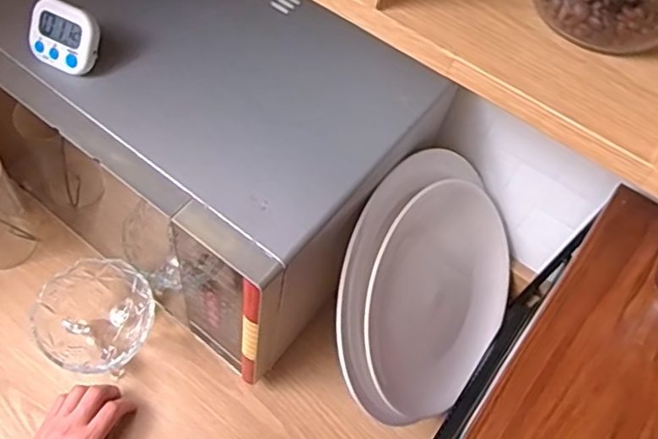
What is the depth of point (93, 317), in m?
0.655
